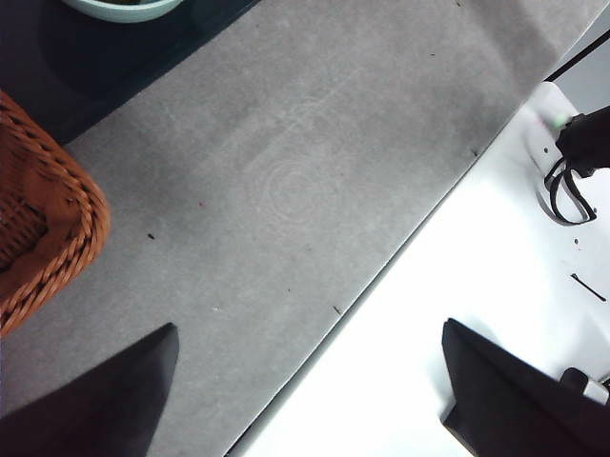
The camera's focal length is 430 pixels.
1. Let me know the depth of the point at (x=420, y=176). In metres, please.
The depth is 0.416 metres.
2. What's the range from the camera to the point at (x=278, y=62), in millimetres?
Estimated at 377 millimetres.
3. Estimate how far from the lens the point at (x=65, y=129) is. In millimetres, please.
The point at (x=65, y=129) sits about 306 millimetres away.
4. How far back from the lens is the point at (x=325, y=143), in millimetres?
Estimated at 383 millimetres.
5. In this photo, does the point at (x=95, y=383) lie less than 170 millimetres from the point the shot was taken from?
Yep
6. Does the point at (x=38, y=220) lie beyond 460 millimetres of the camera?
Nope
